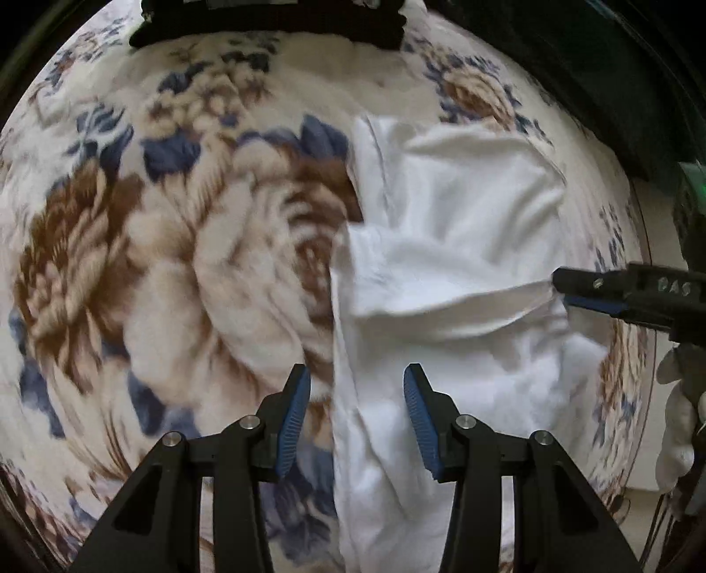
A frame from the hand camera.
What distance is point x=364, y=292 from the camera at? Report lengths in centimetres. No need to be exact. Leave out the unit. 14
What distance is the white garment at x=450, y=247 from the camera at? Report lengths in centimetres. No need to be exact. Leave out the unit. 16
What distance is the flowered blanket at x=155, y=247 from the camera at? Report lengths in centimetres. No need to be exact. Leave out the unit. 13
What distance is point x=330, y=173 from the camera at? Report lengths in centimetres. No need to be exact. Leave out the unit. 17
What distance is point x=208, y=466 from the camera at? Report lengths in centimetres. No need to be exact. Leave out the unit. 6
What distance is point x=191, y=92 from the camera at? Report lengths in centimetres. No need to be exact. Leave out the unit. 14
